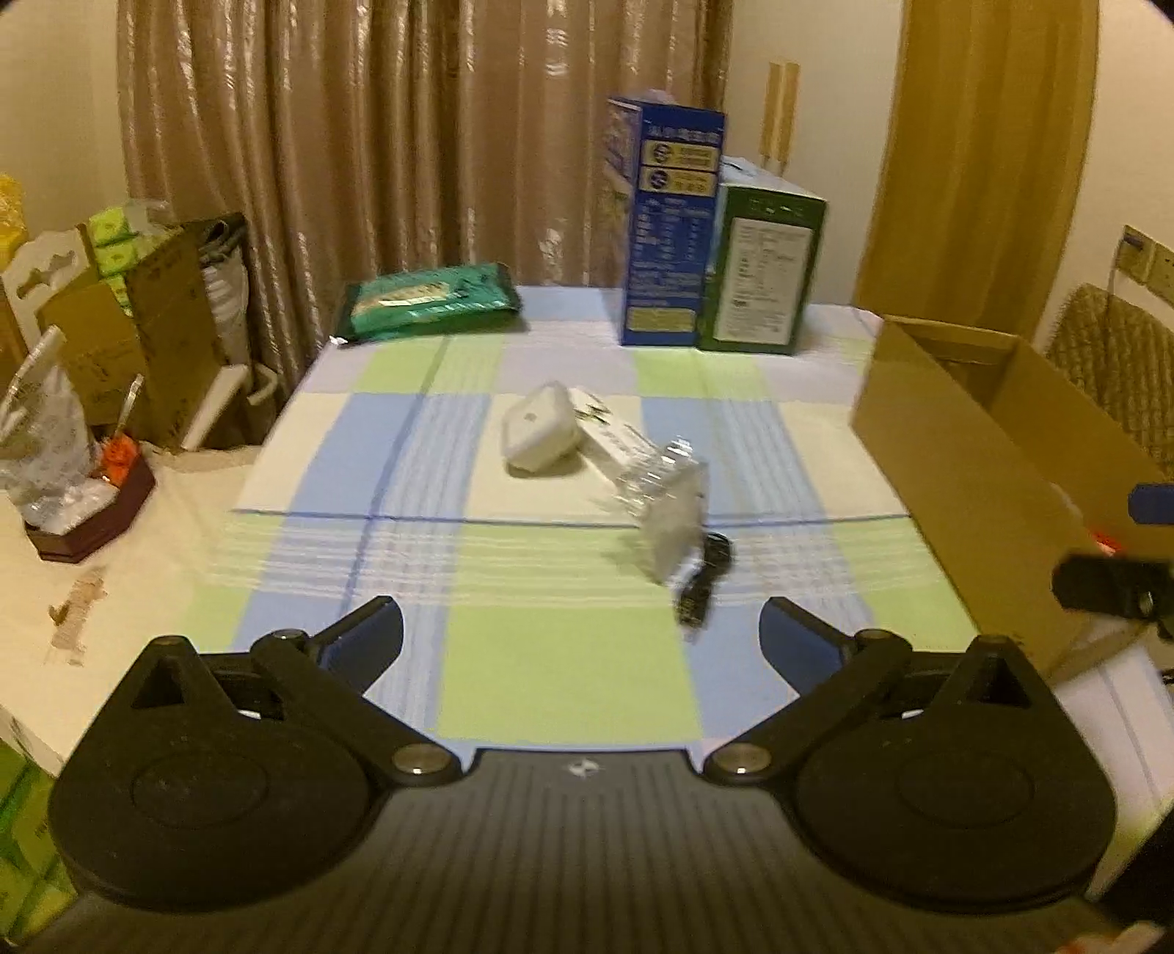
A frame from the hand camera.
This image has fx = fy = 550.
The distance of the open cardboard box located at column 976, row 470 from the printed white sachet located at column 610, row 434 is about 28.8 centimetres.
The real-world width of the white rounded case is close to 6.5 centimetres.
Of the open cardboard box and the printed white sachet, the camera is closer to the open cardboard box.
